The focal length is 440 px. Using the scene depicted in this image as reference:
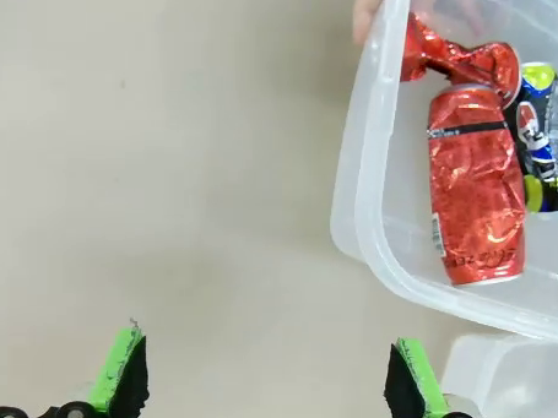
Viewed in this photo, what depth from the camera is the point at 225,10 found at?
388 millimetres

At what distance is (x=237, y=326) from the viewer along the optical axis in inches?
14.64

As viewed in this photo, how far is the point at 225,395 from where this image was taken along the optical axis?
0.364m

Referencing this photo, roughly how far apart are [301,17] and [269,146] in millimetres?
136

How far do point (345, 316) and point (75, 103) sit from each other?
1.008 feet

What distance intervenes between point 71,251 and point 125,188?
7.0 cm

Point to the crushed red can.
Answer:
(476, 185)

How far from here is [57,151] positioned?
1.103 feet

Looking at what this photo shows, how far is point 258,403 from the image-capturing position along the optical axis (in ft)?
1.221

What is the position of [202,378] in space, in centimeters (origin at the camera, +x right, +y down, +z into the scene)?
(-6.4, 14.5, 35.9)

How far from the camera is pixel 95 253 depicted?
1.118 ft

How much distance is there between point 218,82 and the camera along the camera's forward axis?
0.382m

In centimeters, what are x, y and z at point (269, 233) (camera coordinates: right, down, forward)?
(-0.8, 2.1, 38.6)

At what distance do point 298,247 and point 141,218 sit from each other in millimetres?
139

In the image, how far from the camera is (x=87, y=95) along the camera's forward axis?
347 mm
